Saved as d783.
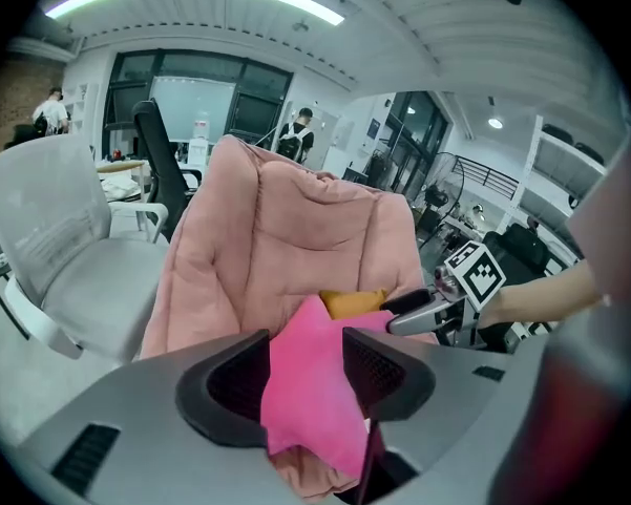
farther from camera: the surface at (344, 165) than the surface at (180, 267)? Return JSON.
{"answer": true}

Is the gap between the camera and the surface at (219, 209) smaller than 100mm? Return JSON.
{"answer": false}

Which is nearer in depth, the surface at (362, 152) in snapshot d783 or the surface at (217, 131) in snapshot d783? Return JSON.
{"answer": "surface at (217, 131) in snapshot d783"}

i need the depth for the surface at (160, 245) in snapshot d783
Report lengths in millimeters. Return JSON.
{"answer_mm": 502}

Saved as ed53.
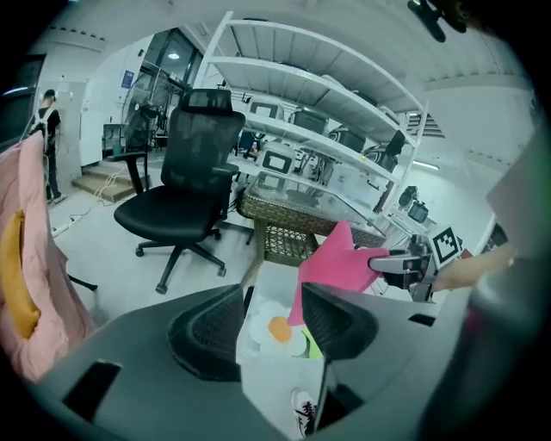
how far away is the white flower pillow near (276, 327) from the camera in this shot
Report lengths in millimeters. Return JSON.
{"answer_mm": 588}

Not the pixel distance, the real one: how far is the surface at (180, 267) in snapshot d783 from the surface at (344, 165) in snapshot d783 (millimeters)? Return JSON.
{"answer_mm": 3526}

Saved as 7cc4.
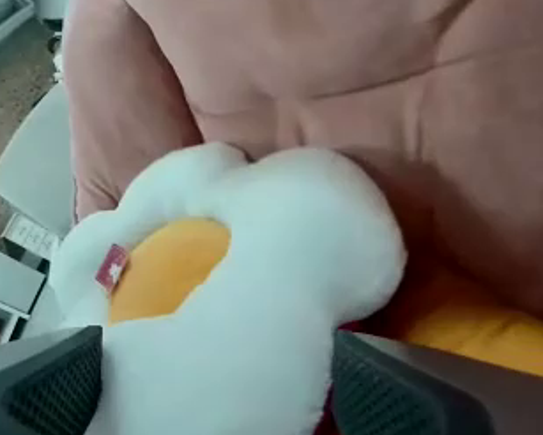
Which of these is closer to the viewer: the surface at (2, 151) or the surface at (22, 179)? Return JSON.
{"answer": "surface at (22, 179)"}

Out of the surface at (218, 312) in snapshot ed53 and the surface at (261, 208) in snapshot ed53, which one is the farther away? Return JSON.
{"answer": "surface at (261, 208) in snapshot ed53"}

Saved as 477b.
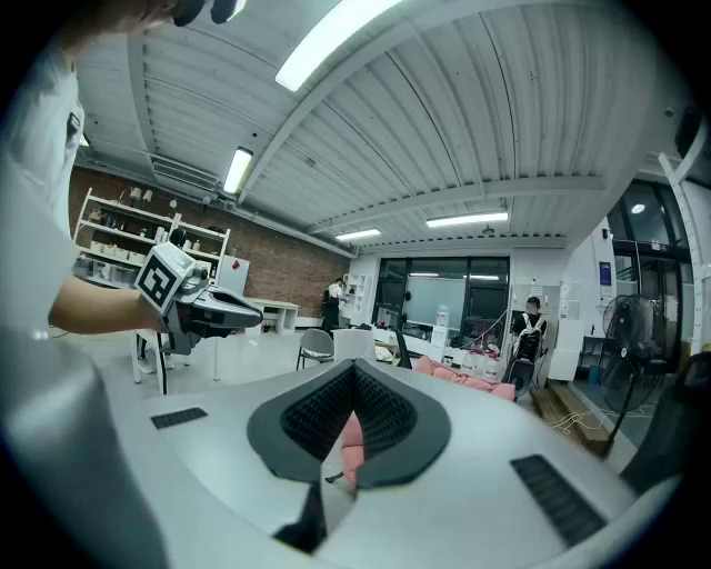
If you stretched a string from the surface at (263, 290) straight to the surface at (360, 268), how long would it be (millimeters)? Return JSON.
{"answer_mm": 2985}

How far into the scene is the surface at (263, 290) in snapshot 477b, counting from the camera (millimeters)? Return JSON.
{"answer_mm": 3903}

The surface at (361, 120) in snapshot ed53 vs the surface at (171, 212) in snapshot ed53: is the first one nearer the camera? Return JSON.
{"answer": false}

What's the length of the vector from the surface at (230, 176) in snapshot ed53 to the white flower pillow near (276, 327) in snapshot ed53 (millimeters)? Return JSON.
{"answer_mm": 775}

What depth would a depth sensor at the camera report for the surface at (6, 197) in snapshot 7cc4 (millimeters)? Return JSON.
{"answer_mm": 589}

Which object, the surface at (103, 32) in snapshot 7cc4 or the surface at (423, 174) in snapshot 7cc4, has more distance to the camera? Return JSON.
{"answer": "surface at (103, 32) in snapshot 7cc4"}

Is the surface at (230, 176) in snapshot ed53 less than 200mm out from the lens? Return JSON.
{"answer": false}

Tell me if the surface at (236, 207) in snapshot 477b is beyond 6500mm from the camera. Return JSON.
{"answer": false}

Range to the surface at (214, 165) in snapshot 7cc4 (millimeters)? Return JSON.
{"answer_mm": 217}

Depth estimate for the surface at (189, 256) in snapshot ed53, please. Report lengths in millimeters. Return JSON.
{"answer_mm": 863}

